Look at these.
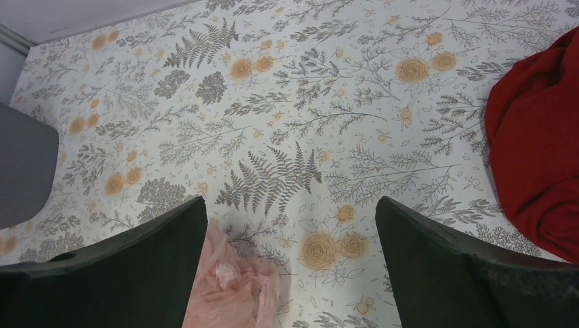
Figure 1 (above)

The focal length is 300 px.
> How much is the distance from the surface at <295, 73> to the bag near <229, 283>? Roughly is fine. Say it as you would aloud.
Three hundred six millimetres
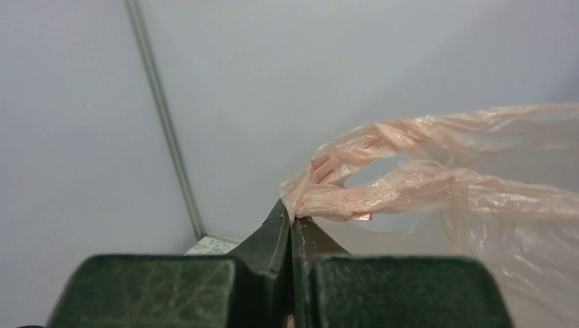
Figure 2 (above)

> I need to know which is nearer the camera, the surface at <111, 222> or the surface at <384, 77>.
The surface at <384, 77>
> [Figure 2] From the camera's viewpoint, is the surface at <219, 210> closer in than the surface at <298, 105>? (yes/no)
No
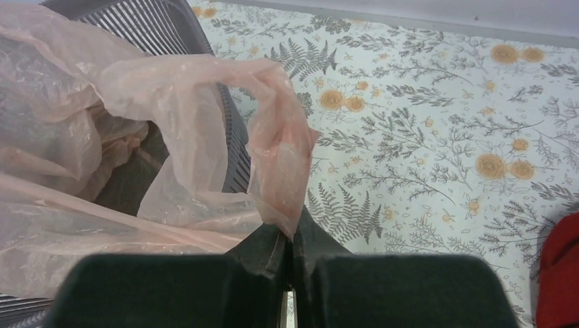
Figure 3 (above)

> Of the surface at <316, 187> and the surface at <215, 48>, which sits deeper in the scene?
The surface at <215, 48>
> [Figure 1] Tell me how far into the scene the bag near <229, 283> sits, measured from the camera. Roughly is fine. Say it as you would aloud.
Three hundred two millimetres
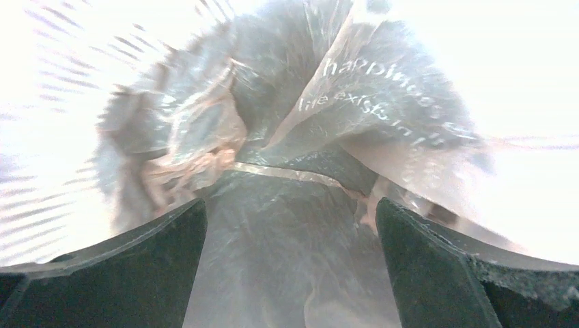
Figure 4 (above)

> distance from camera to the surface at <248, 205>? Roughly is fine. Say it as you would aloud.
Two hundred ninety-three millimetres
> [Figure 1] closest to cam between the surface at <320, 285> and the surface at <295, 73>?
The surface at <320, 285>
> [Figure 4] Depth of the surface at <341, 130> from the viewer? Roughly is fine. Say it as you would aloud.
Two hundred thirty-four millimetres
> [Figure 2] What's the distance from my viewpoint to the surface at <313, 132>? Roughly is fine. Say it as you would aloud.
Seven hundred seventy-nine millimetres
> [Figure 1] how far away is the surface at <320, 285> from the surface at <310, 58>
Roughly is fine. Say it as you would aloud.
Three hundred nineteen millimetres
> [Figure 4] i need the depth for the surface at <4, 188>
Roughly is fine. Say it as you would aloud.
One hundred thirty-six millimetres
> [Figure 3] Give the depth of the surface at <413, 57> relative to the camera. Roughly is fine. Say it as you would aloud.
Five hundred eight millimetres
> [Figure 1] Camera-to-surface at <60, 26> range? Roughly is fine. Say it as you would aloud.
Six hundred seventy-two millimetres
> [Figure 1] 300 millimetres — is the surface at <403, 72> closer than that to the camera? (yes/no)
No
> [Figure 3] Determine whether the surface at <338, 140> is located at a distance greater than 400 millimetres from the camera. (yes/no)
Yes
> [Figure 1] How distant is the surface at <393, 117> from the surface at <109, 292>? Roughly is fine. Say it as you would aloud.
Three hundred sixty-five millimetres
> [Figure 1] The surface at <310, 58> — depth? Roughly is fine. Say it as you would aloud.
Four hundred forty-six millimetres
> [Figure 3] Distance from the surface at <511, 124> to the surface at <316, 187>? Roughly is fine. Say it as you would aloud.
Three hundred nine millimetres
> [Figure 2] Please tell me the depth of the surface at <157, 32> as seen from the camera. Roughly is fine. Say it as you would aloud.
Eight hundred fifty-six millimetres
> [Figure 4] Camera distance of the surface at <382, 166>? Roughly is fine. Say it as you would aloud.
Two hundred sixteen millimetres
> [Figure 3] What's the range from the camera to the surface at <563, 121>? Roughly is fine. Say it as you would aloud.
Four hundred twenty-seven millimetres
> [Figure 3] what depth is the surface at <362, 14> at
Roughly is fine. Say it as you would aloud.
Five hundred sixty millimetres
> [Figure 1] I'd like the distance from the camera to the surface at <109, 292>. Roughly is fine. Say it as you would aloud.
Seventy-one millimetres
